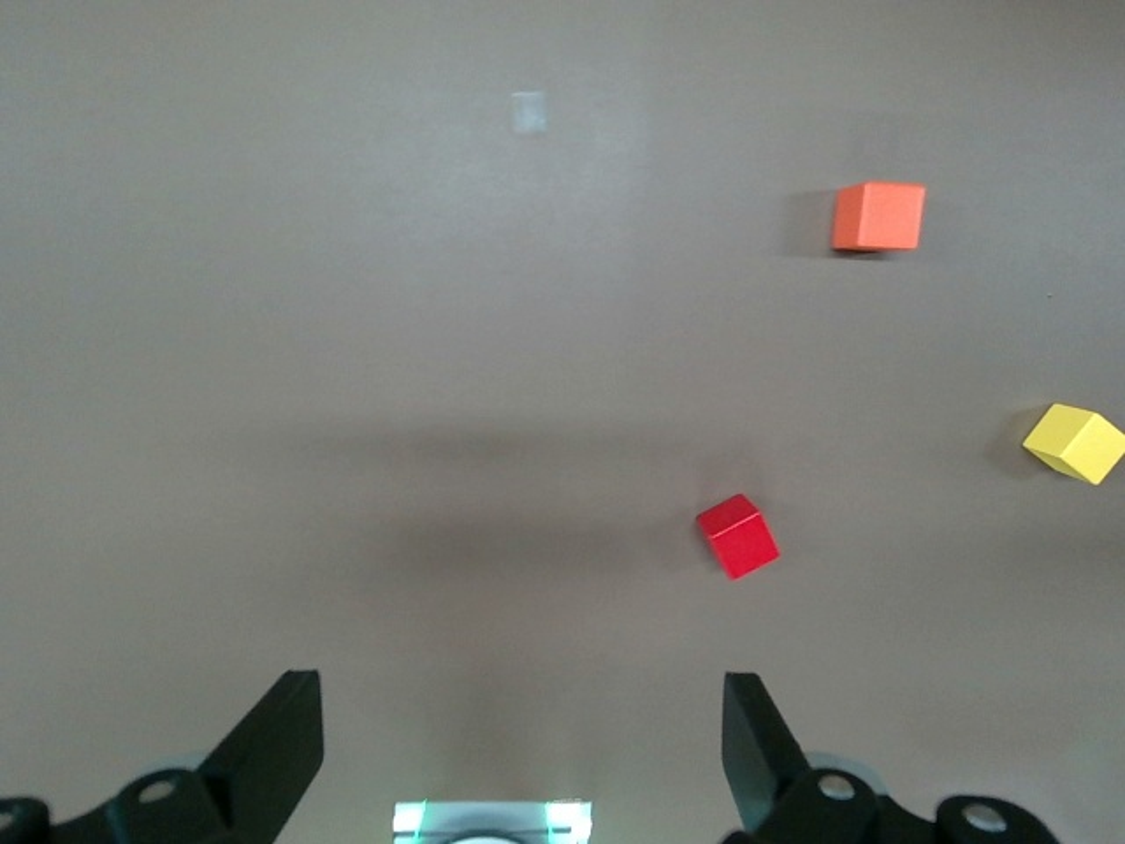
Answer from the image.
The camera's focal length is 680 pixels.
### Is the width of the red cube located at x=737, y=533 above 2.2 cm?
yes

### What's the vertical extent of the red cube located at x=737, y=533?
4.6 cm

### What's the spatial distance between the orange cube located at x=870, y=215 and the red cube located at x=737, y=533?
27.7 cm

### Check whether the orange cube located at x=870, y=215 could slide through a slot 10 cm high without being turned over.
yes

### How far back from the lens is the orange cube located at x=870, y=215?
52.8 cm

